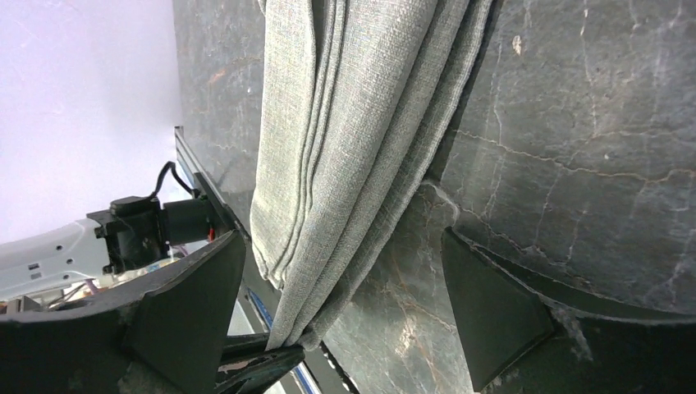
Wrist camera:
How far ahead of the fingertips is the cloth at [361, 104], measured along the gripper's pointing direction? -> About 3.1 cm
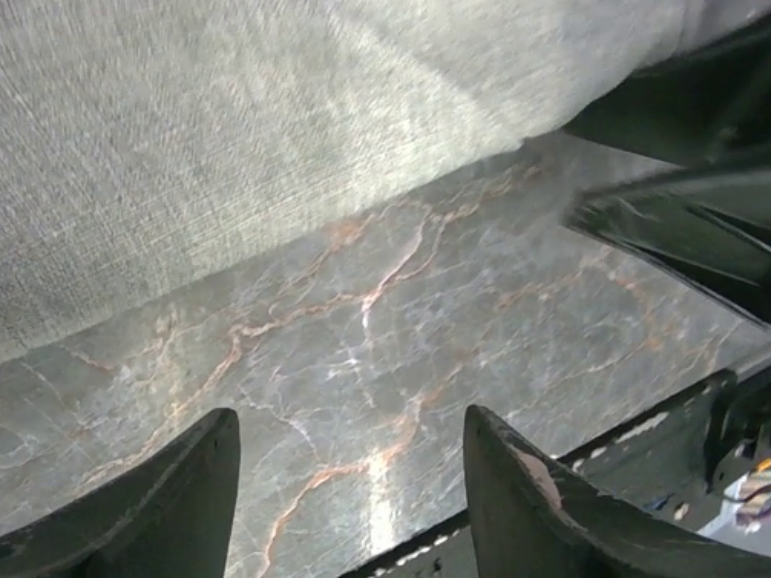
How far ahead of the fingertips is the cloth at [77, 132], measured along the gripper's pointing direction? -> About 4.6 cm
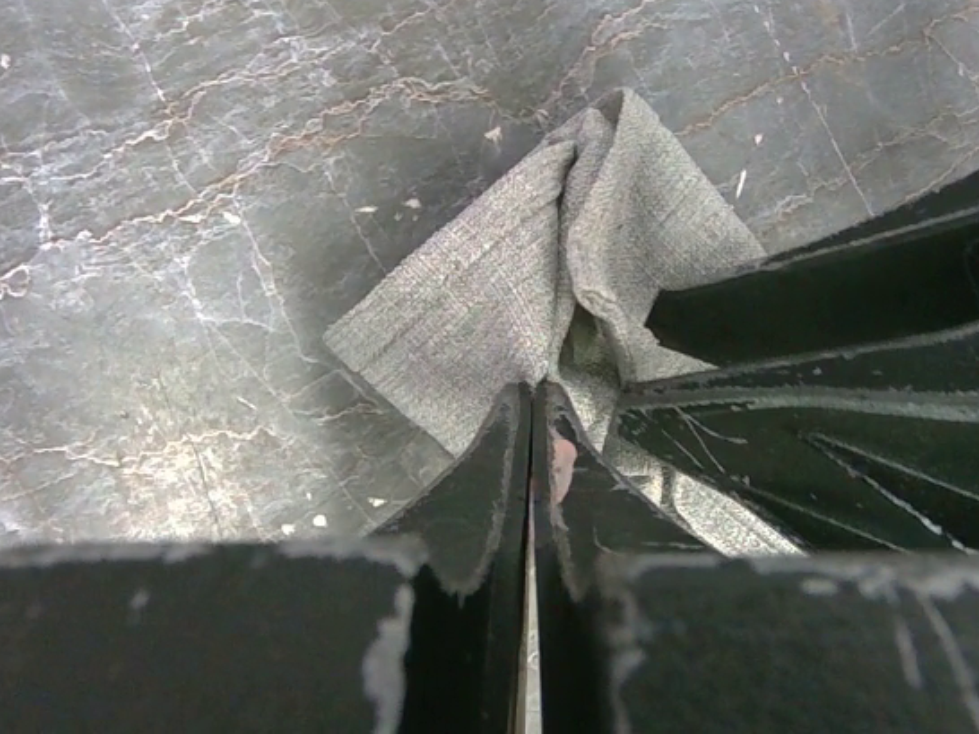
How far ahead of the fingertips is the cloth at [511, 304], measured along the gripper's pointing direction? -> About 1.9 cm
